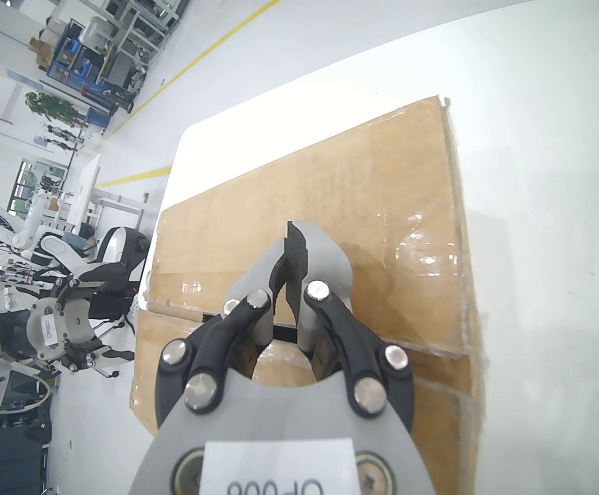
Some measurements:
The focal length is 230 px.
camera depth of the spot at pixel 73,41 = 4.13 metres
the spot at pixel 73,41 / the spot at pixel 202,46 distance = 4.25 metres
the spot at pixel 76,43 z-depth = 4.17 metres
sensor-to-spot at pixel 101,304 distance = 1.85 metres
the spot at pixel 392,90 observed depth = 0.30 metres
the spot at pixel 76,43 / the spot at pixel 162,125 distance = 4.22 metres
